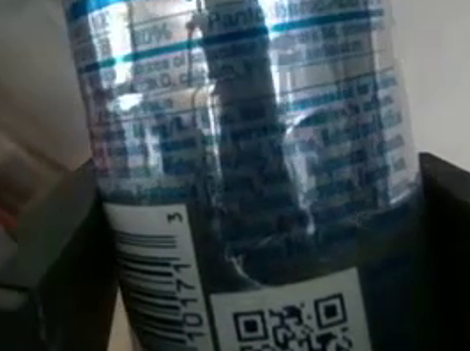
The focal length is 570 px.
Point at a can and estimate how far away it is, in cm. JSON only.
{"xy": [225, 129], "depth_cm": 7.4}
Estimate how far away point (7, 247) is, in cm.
6.8
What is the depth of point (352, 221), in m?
0.08
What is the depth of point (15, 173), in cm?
27.1
